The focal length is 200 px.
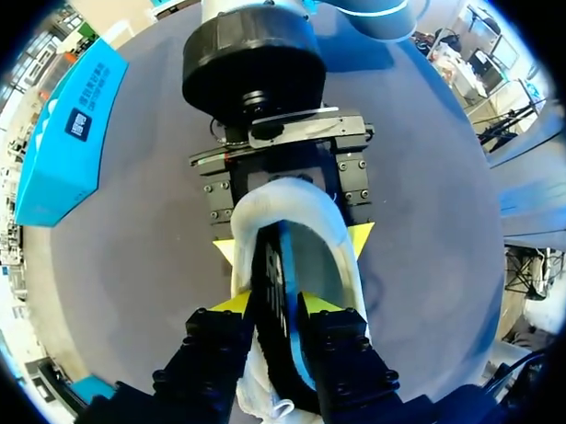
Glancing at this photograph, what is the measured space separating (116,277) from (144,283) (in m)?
0.063

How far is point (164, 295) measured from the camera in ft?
0.597

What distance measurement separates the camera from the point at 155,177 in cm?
20.3

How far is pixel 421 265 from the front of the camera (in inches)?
6.65

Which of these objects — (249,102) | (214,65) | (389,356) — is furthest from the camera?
(389,356)

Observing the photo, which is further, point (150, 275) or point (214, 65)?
point (150, 275)

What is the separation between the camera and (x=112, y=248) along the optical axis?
0.639 feet

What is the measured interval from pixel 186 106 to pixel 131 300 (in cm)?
27.7

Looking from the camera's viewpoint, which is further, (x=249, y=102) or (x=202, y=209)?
(x=202, y=209)

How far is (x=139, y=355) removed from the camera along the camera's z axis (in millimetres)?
170

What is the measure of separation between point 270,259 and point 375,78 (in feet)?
0.894

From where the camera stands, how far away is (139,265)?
189 millimetres

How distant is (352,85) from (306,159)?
0.436ft

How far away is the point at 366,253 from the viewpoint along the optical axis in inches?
6.93

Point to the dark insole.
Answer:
[280, 269]

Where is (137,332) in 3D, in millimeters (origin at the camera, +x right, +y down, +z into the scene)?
(-205, 168, 176)

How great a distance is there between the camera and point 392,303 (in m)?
0.166

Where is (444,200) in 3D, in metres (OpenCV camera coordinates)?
(0.196, -0.015, 0.176)
